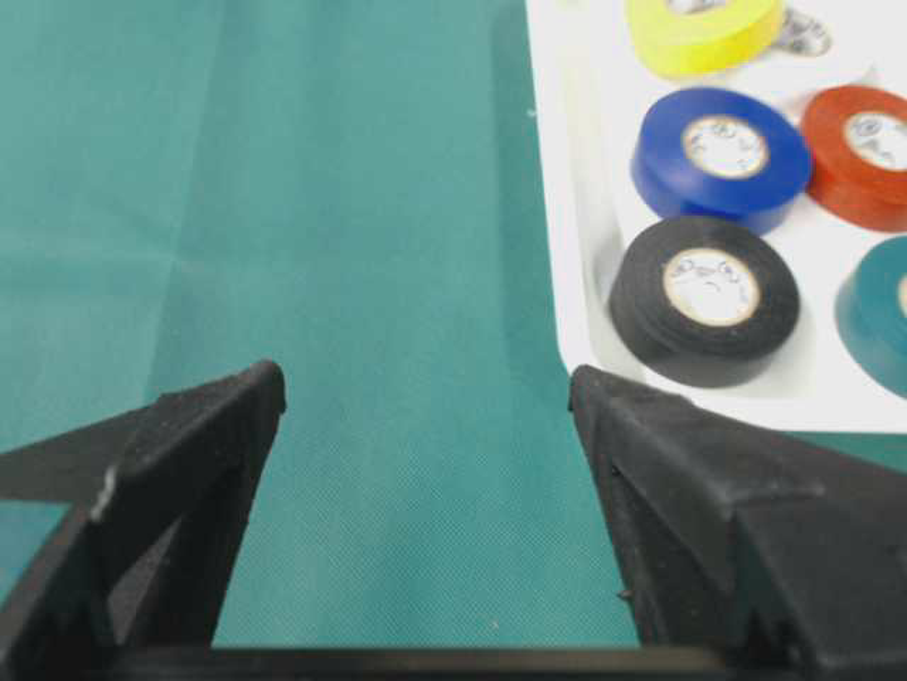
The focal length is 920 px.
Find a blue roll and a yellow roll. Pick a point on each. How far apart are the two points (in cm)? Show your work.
Blue roll: pixel (719, 155), depth ≈ 39.3 cm
Yellow roll: pixel (695, 36), depth ≈ 42.0 cm
Gap across the image ≈ 6.0 cm
Depth gap = 42.0 − 39.3 = 2.7 cm
Total distance = √(gap across the image² + depth gap²) = √(6.0² + 2.7²) = 6.6 cm
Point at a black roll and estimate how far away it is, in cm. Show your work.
Pixel: (703, 304)
Edge pixels: (628, 251), (775, 350)
Size in the image = √((775 − 628)² + (350 − 251)²) = 177 px
True size ≈ 6.6 cm
Depth = focal length × true size / size in the image = 920 × 6.6 / 177 = 34.3 cm
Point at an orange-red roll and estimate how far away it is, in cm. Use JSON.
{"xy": [858, 183], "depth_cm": 38.9}
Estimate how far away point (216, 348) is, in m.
0.346
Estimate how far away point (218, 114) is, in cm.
41.3
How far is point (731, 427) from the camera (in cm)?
11.4
